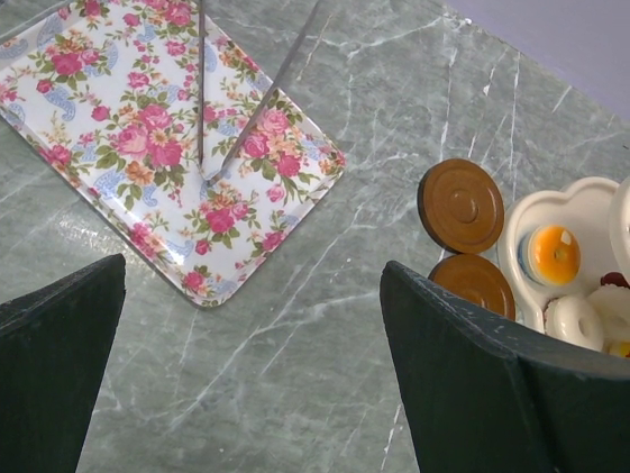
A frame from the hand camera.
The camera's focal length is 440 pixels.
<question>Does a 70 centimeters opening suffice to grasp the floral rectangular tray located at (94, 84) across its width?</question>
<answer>Yep.</answer>
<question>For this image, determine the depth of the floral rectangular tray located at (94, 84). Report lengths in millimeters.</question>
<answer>407 millimeters.</answer>
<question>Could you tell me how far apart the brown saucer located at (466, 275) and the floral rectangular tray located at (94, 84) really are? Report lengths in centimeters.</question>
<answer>42.4 centimeters.</answer>
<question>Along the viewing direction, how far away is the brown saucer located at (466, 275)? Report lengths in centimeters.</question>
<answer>47.2 centimeters.</answer>
